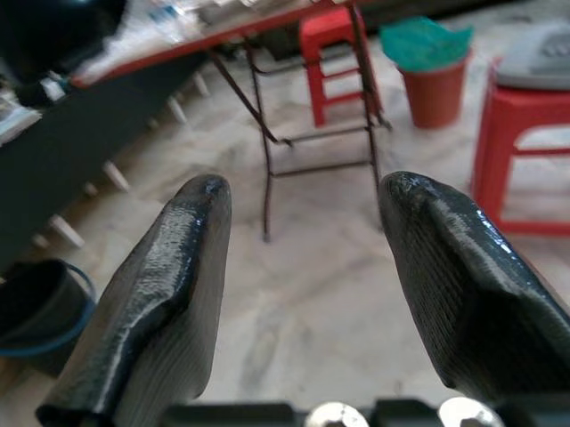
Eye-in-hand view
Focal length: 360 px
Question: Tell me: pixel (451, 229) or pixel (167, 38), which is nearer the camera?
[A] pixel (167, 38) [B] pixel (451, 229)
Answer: B

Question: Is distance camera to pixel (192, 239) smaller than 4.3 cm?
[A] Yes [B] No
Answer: B

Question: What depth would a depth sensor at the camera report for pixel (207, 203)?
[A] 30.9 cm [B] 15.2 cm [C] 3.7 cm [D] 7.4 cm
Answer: D

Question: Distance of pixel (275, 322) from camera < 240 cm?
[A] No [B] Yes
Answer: B

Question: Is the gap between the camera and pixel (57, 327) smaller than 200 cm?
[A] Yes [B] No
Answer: A

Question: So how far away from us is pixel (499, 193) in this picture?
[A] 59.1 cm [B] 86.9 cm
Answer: B

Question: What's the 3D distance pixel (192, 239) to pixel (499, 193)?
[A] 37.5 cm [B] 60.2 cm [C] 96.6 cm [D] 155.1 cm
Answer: C

